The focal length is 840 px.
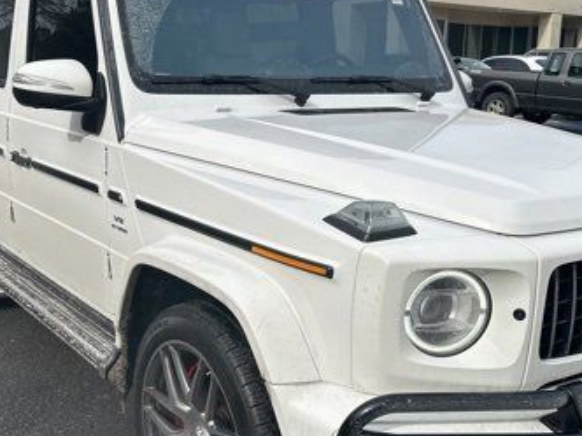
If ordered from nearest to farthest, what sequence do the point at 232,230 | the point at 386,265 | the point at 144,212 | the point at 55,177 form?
the point at 386,265
the point at 232,230
the point at 144,212
the point at 55,177

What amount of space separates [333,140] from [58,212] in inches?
58.4

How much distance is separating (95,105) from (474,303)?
170 centimetres

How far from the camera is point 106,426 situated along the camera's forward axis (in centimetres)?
377

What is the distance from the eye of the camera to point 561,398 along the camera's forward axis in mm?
2101

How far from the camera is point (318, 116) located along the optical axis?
326cm

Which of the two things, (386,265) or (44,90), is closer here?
(386,265)

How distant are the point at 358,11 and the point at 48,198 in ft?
5.36

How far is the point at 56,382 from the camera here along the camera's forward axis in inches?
167

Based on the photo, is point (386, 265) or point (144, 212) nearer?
point (386, 265)

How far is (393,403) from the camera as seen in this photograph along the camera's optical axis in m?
2.06

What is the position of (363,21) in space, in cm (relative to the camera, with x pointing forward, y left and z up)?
(389, -33, 89)

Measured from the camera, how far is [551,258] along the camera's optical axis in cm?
212

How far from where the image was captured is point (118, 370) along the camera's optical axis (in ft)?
10.2

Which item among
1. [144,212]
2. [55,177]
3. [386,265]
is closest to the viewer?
[386,265]

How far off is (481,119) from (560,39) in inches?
1625

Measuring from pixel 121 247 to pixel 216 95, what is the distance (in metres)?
0.69

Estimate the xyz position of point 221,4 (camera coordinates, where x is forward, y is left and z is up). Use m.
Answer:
(3.48, 0.28, 0.87)

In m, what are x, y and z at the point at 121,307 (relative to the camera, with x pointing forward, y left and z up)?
(2.97, 0.59, -0.32)

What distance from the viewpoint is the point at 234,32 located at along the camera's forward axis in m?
3.45

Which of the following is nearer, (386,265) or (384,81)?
(386,265)

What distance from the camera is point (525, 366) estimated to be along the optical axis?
6.97 ft

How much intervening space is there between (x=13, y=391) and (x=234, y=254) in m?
2.20
